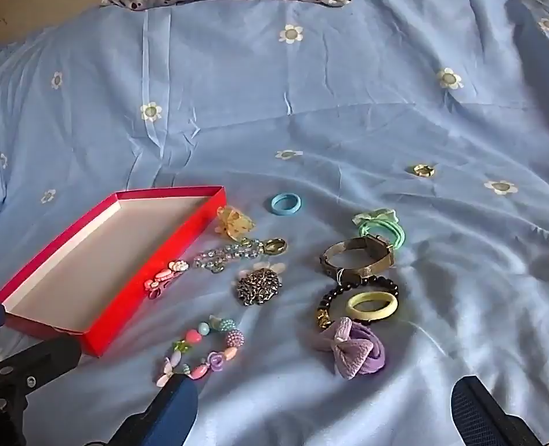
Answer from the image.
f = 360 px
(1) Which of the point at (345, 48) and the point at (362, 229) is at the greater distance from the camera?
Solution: I'd go with the point at (345, 48).
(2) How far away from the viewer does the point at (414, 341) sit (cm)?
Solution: The depth is 19.6 cm.
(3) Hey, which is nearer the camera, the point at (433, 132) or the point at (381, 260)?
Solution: It's the point at (381, 260).
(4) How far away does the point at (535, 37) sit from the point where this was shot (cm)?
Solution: Depth: 51.7 cm.
